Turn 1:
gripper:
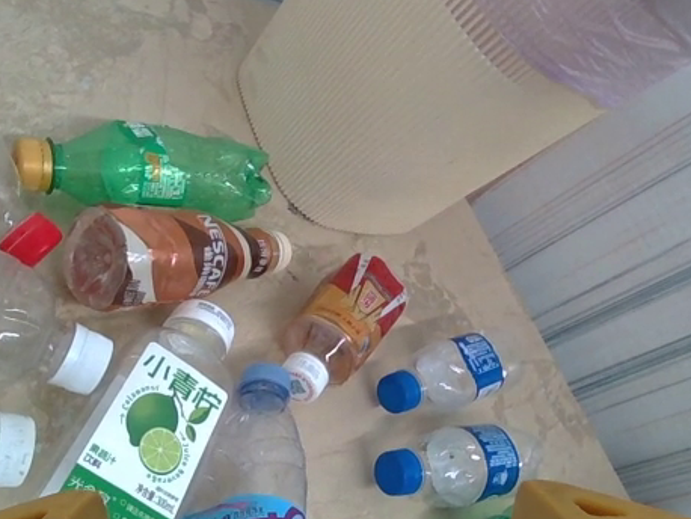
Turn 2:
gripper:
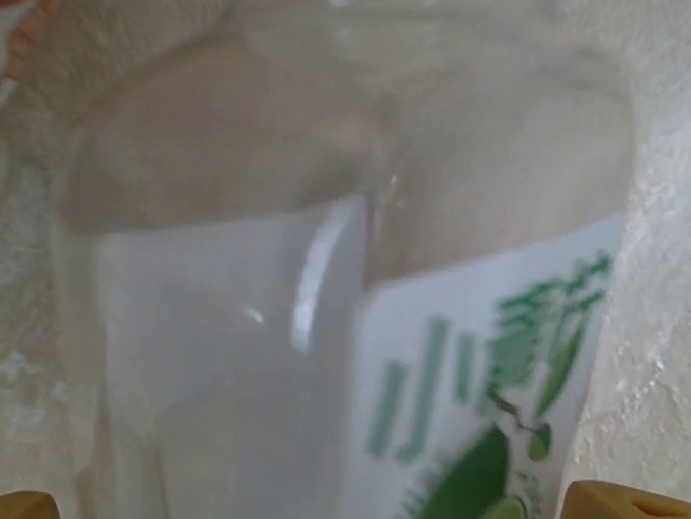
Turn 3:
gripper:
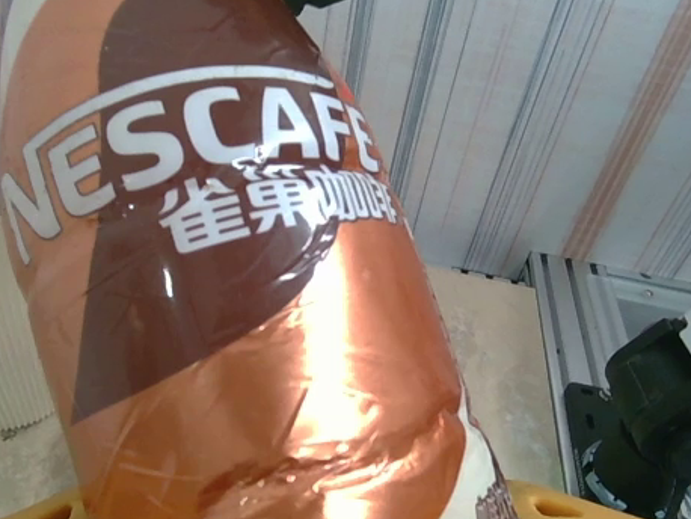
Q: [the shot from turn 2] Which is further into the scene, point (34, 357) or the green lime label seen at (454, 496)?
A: Point (34, 357)
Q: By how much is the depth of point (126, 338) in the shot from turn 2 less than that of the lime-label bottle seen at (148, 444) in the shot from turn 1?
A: 170 millimeters
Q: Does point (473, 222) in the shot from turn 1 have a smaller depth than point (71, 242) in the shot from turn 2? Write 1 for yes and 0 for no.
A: 0
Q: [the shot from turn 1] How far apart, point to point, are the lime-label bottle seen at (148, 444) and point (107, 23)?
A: Approx. 355 millimeters
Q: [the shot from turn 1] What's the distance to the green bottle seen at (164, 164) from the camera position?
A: Approx. 349 millimeters
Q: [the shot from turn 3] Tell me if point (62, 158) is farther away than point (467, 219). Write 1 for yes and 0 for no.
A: 0
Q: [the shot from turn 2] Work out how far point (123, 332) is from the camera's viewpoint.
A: Approx. 100 millimeters
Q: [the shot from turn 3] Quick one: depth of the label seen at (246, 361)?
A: Approx. 63 millimeters
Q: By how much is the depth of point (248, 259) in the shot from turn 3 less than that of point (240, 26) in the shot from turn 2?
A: 30 millimeters
